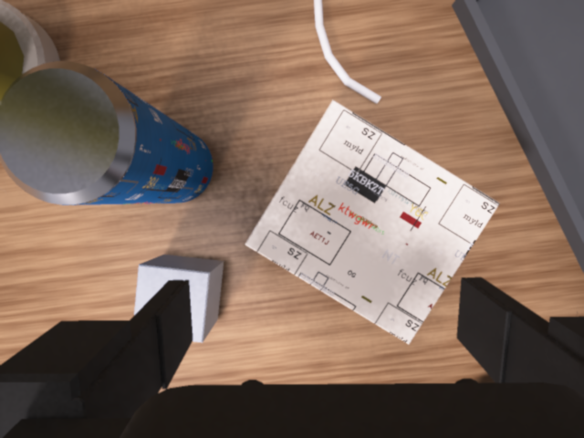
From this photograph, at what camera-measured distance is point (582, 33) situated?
253mm

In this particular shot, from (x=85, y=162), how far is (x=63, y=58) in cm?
18.5

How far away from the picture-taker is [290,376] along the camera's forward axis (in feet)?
0.888

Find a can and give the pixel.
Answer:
[96,141]

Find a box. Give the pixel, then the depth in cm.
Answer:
(371, 222), 23.1 cm

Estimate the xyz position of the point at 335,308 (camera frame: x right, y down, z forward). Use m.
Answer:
(0.032, 0.067, 0.268)

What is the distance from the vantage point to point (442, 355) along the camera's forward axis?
0.881ft

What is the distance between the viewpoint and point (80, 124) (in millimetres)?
130

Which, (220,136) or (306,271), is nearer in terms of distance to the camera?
(306,271)

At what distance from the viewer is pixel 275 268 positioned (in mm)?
267

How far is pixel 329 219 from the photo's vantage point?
0.232 meters

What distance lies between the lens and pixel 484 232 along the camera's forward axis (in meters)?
0.264

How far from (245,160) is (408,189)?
0.116 meters

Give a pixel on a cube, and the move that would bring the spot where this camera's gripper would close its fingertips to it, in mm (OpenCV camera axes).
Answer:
(201, 286), offset (-67, 11, 98)

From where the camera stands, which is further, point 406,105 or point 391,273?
point 406,105

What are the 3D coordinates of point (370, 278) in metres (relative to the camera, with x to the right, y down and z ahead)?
(0.051, 0.039, 0.233)

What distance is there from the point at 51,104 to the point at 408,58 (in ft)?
0.739

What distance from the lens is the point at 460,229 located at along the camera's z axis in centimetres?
23.1

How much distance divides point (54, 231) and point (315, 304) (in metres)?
0.201
